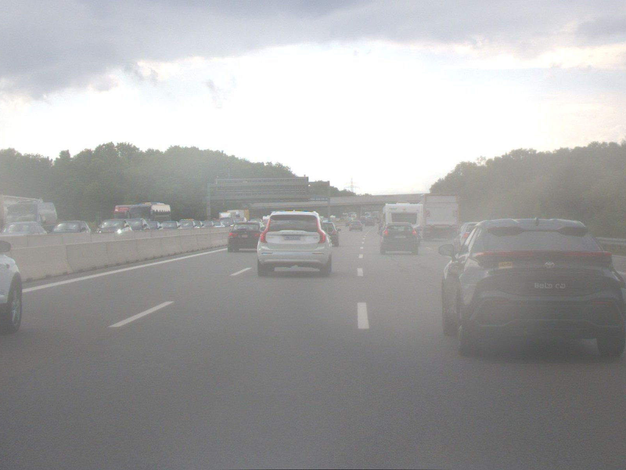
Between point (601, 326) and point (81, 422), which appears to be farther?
point (601, 326)

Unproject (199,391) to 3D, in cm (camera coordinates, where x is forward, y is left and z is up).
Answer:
(1208, 102, -140)

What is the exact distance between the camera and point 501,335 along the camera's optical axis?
13.1m

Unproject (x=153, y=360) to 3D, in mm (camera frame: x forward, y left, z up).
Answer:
(15027, 1780, -1393)

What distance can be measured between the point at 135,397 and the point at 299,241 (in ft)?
73.5

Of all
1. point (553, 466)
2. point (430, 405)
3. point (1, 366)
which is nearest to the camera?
point (553, 466)

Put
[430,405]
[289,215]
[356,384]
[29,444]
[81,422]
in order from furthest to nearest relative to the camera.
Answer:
[289,215] > [356,384] > [430,405] > [81,422] > [29,444]

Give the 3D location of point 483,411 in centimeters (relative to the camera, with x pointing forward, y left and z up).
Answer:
(1072, -137, -140)

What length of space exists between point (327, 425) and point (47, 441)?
2.09 metres

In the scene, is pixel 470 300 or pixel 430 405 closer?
pixel 430 405

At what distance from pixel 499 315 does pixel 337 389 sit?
6.37ft

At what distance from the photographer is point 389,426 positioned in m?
10.1

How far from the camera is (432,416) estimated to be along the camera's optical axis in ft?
34.7

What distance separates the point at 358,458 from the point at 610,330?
5099mm

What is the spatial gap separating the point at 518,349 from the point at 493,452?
4271 millimetres

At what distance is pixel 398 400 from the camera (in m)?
11.5

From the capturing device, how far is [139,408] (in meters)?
10.9

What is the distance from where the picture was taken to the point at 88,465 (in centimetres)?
831

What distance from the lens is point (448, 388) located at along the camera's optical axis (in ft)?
41.2

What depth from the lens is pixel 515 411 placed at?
1096 centimetres

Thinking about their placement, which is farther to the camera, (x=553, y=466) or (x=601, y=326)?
(x=601, y=326)

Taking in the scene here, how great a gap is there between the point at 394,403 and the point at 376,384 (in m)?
1.19

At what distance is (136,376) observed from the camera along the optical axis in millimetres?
13129
